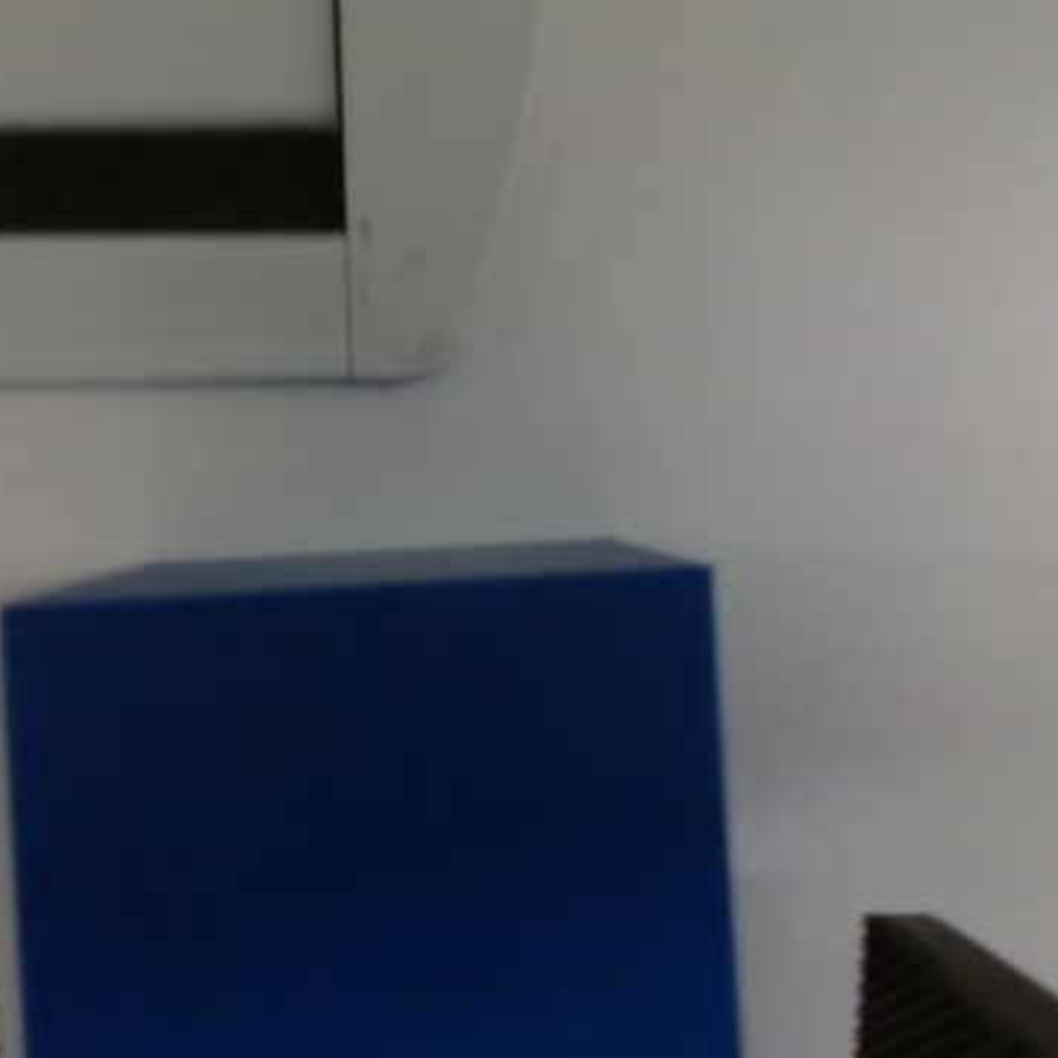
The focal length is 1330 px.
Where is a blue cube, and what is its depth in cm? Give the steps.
Position in the image: (365, 753)
Edges: (16, 834), (720, 795)
Apparent size = √((720 − 16)² + (834 − 795)²) = 705 px
Physical size ≈ 6.1 cm
Distance from the camera = focal length × physical size ÷ apparent size = 1330 × 6.1 ÷ 705 = 11.5 cm
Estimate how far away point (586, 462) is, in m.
0.147
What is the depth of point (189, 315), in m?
0.146
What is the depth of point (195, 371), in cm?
14.6
